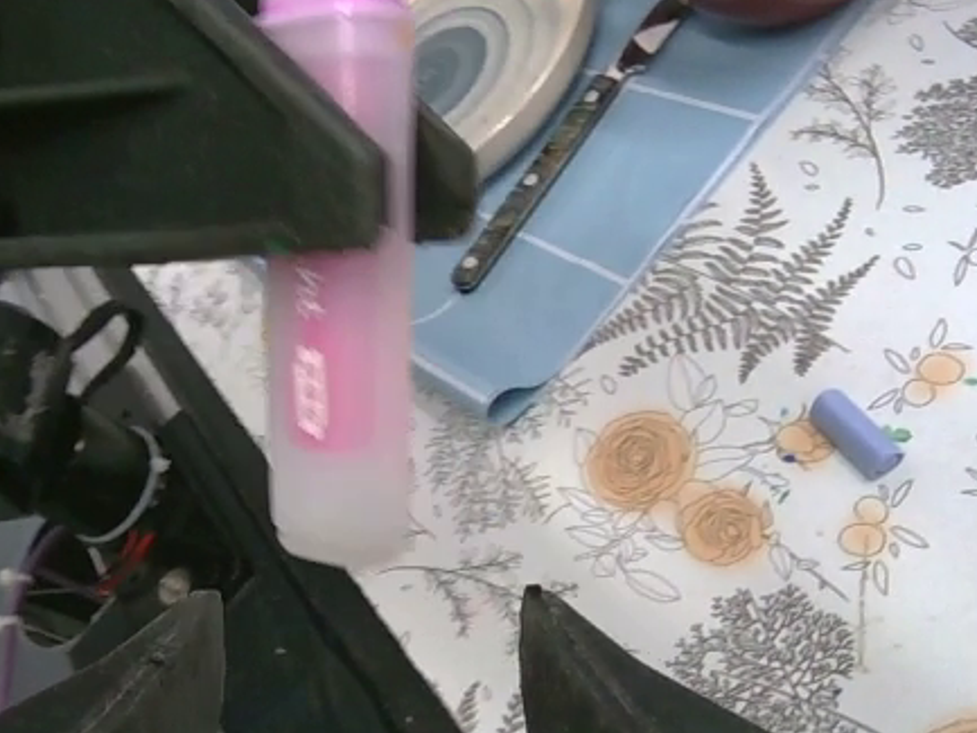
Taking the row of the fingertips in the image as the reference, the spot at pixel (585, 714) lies below it.
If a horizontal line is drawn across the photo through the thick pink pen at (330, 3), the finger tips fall below it.
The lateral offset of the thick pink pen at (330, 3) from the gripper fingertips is 0.005 meters left.
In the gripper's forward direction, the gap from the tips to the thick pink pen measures 0.040 meters.
